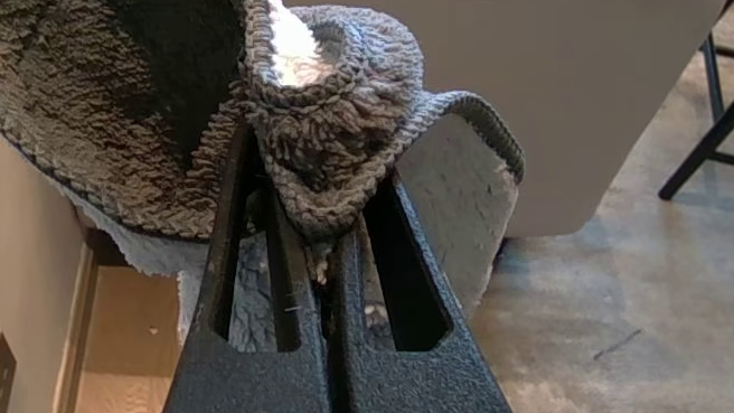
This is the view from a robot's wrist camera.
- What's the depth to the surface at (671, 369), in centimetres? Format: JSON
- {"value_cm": 134.1}
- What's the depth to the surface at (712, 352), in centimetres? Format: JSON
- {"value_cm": 137.6}
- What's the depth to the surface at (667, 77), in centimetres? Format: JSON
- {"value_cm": 101.0}
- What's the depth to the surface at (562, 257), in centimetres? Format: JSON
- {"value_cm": 144.8}
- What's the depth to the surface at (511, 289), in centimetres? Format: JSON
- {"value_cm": 138.8}
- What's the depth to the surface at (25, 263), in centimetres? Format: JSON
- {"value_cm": 86.3}
